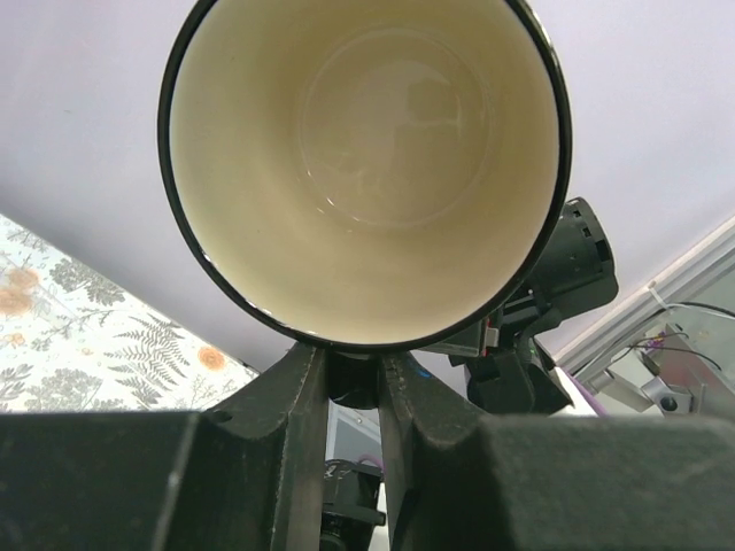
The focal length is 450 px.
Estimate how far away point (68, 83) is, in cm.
52.0
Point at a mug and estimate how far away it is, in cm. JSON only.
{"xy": [365, 154], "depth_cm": 14.4}
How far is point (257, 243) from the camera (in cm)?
12.8
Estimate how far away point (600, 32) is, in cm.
48.7
